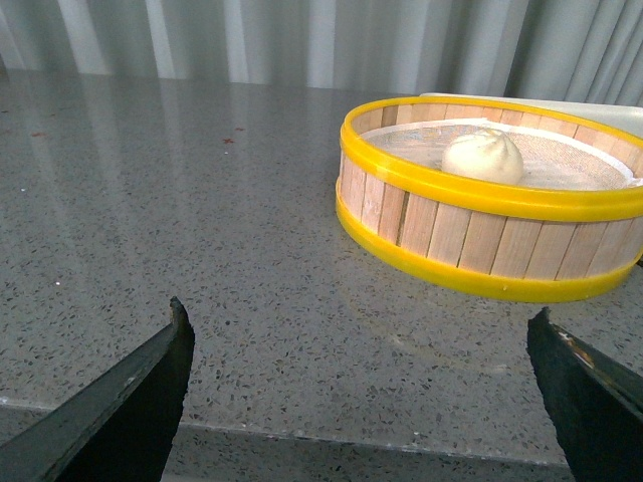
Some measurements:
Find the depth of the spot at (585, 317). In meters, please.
It's roughly 0.220 meters from the lens.
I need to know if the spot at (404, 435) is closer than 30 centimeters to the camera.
Yep
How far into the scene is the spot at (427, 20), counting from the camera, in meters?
About 0.661 meters from the camera.
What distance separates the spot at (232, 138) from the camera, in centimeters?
Approximately 46.5 centimeters.
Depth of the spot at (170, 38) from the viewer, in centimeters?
About 71.3 centimeters.
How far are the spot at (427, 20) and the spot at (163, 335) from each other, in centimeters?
Approximately 72.8 centimeters.
